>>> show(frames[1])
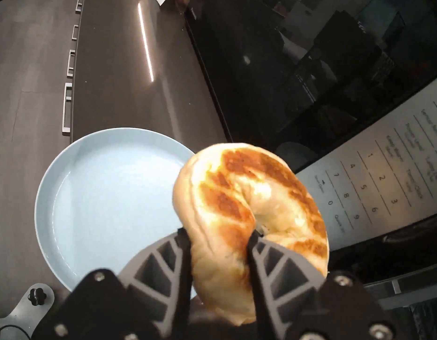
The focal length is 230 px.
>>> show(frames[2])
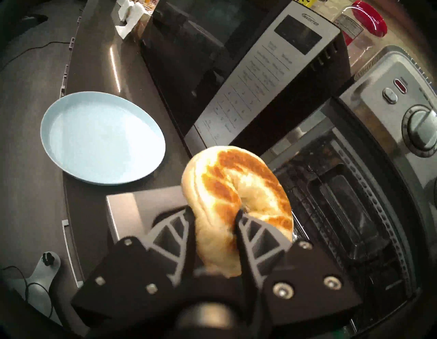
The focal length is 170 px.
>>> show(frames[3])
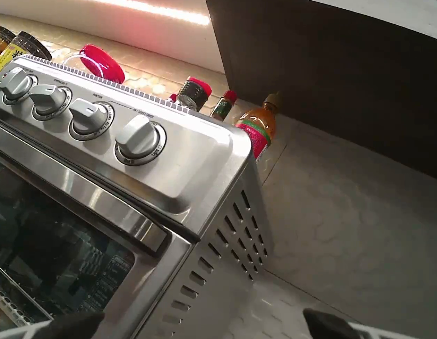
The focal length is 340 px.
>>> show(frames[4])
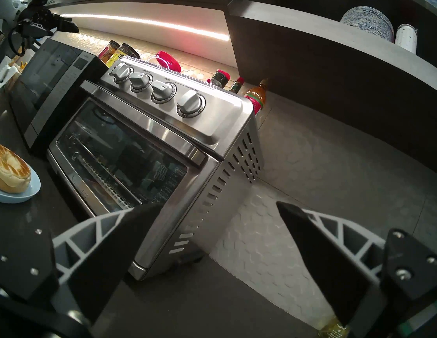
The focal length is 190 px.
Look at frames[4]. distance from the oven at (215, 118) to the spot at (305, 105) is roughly five hundred two millimetres
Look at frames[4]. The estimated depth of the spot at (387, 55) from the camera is three hundred twenty-five millimetres.
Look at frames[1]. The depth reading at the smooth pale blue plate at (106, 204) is two hundred twelve millimetres.
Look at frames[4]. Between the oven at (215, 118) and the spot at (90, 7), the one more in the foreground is the oven at (215, 118).
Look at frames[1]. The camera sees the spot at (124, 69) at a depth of three hundred fourteen millimetres.
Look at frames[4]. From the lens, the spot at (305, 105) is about six hundred forty-eight millimetres away.
